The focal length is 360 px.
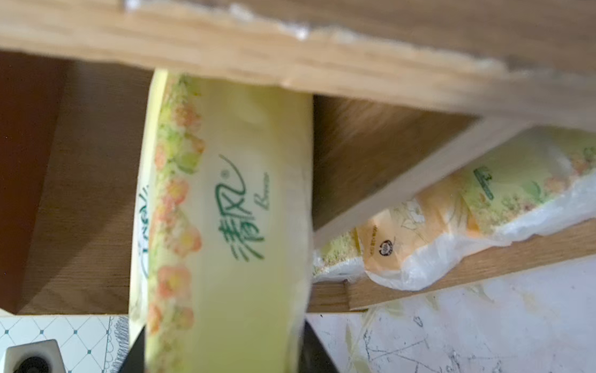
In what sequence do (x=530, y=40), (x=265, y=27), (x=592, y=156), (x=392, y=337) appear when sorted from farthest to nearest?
(x=392, y=337) → (x=592, y=156) → (x=530, y=40) → (x=265, y=27)

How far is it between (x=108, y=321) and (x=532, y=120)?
2.410ft

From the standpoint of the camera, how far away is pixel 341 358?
43.2cm

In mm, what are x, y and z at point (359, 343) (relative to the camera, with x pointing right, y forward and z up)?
(55, 403, -143)

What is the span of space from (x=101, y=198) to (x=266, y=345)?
29.6 centimetres

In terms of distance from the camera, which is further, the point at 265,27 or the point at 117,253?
the point at 117,253

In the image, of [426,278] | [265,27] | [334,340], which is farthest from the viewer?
[334,340]

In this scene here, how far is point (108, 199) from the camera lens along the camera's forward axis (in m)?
0.316

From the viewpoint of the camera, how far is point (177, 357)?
67 mm

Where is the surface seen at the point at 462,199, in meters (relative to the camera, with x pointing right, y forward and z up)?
(0.082, 0.212, -0.004)

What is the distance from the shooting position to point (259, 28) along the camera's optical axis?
0.137ft

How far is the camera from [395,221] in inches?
10.20

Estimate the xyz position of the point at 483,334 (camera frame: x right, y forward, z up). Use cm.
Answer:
(11.6, 28.4, -8.8)

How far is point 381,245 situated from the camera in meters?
0.284

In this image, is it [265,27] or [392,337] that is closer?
[265,27]

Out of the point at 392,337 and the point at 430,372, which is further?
the point at 392,337

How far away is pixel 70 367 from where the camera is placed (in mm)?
603

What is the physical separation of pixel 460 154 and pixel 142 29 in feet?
0.223

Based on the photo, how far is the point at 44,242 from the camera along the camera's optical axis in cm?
27.9

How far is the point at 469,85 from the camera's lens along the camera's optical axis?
0.195 ft

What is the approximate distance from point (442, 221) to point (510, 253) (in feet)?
0.168

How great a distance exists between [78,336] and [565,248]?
2.282 ft
